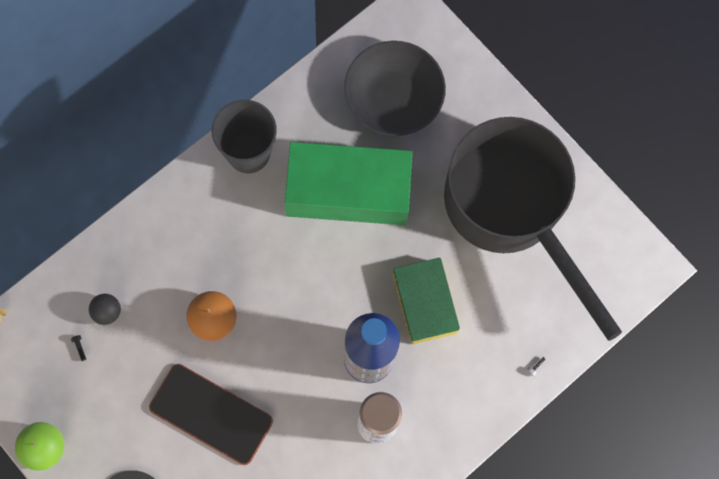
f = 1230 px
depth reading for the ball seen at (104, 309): 1.64 m
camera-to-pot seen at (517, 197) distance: 1.73 m
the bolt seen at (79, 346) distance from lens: 1.66 m
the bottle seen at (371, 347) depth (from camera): 1.49 m
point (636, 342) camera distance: 2.58 m
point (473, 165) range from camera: 1.74 m
